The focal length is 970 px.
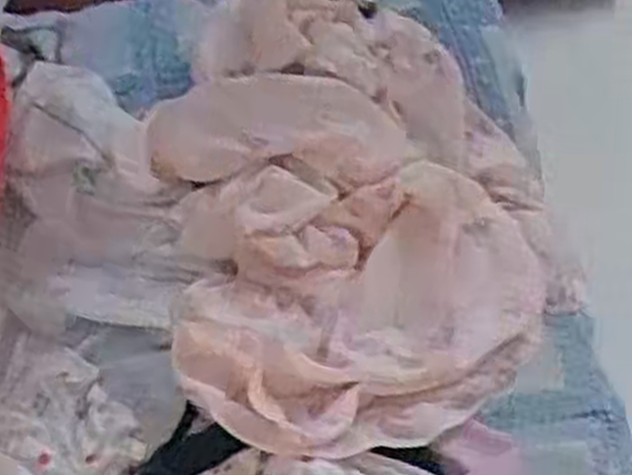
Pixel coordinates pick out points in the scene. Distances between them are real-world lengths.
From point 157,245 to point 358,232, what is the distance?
0.23m

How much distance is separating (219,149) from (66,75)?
0.769ft

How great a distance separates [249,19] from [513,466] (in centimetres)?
60.4

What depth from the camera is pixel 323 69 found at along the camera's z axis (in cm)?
112.0

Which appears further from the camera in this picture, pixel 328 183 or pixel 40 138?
pixel 40 138

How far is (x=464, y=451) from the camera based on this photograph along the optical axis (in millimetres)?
839

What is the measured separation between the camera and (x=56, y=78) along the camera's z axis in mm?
1186

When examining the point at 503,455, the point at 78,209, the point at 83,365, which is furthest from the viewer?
the point at 78,209

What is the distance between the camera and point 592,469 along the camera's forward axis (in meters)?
0.83

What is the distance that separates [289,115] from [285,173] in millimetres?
81

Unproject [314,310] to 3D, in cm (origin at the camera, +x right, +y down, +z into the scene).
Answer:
(-0.1, 7.1, 96.2)

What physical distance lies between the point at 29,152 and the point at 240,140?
24.6 cm

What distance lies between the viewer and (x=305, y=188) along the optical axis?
1.04 meters

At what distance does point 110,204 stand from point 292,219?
231 mm

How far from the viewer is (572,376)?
36.27 inches

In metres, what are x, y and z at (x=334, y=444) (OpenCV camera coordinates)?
(0.016, 0.175, 0.831)

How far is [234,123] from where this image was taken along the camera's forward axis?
1.11m

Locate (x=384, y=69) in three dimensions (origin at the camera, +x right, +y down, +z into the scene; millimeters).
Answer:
(80, -195, 1130)

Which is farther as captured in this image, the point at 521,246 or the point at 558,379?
the point at 521,246

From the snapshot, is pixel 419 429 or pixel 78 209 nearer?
pixel 419 429

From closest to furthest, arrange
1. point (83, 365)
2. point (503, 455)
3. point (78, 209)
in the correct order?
point (503, 455) → point (83, 365) → point (78, 209)

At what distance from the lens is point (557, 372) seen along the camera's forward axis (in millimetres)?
918

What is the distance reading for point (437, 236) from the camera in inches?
38.80
